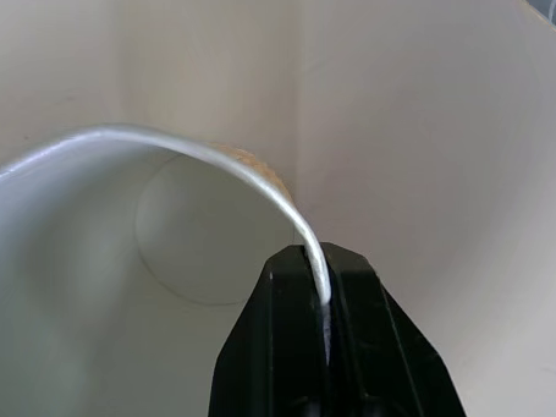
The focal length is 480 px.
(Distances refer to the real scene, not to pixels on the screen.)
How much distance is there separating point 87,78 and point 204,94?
3.9cm

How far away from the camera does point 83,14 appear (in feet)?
0.503

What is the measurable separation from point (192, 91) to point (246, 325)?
0.352 feet

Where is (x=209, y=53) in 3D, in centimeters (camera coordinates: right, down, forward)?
(-2.2, -5.0, 15.6)

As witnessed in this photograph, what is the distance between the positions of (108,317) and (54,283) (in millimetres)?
21

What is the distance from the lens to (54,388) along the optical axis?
0.091m

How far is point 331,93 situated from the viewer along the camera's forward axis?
15.7 cm

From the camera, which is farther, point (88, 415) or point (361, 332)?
point (88, 415)

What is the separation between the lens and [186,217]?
14.8 centimetres

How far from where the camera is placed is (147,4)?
15.4cm

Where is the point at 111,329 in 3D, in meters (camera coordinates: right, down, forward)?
(-0.041, 0.030, 0.117)

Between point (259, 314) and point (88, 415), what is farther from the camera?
point (88, 415)

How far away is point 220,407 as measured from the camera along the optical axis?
0.200 feet

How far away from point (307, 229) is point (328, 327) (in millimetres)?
15

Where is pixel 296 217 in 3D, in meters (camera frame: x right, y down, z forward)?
(0.003, 0.001, 0.076)

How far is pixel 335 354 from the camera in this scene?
0.068 metres

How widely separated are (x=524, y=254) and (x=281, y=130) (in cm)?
9.0

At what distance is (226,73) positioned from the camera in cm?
15.7

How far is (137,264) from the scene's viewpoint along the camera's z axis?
0.465ft

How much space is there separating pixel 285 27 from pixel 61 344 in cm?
11.3
